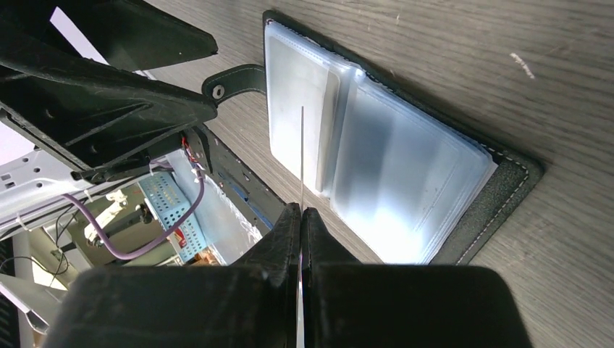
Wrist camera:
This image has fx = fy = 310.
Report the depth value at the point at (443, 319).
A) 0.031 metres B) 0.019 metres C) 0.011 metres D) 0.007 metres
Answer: A)
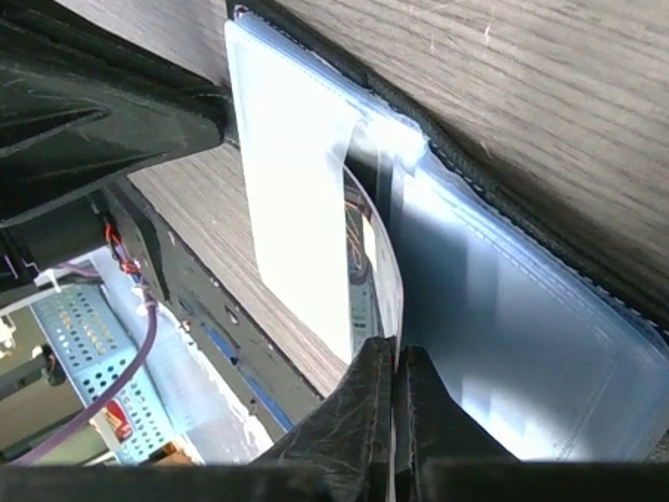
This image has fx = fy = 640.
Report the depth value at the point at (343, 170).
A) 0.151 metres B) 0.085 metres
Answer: A)
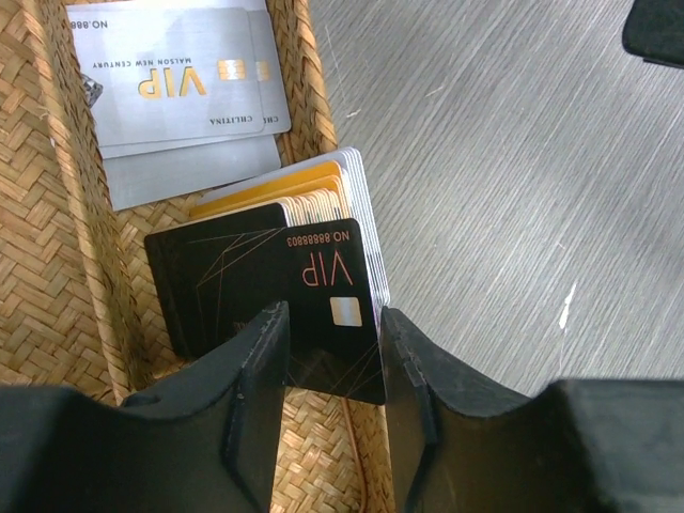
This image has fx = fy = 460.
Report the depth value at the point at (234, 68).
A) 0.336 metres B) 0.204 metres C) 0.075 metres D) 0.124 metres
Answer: B)
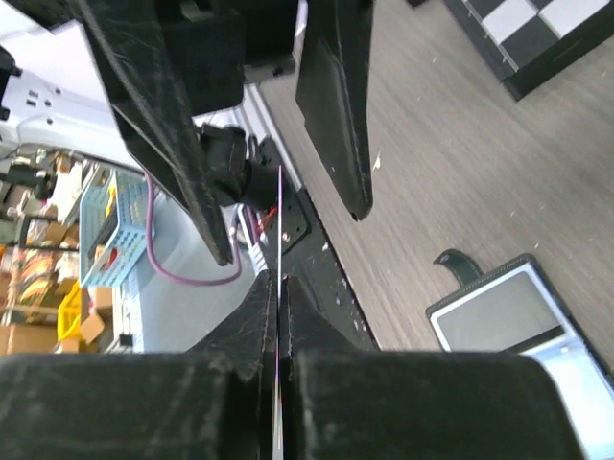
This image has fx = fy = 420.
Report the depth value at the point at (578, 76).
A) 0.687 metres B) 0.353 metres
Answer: B)
